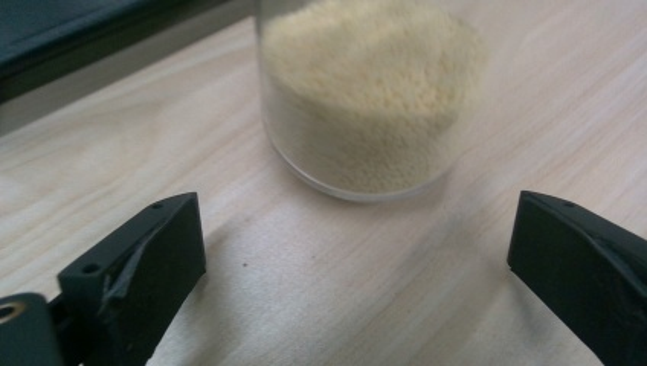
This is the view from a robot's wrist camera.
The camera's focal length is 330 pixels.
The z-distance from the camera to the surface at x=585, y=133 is 16.5 cm.
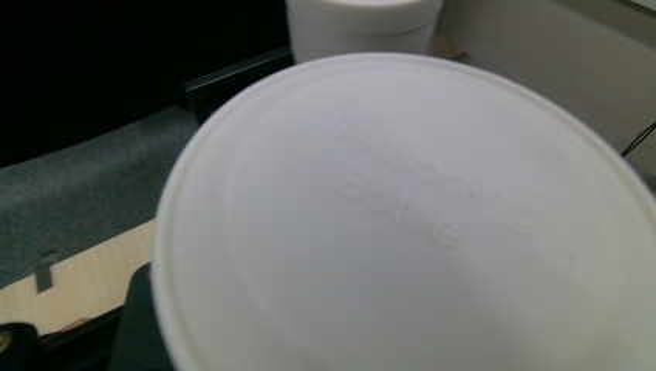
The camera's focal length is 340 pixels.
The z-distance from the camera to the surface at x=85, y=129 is 129.1 cm.
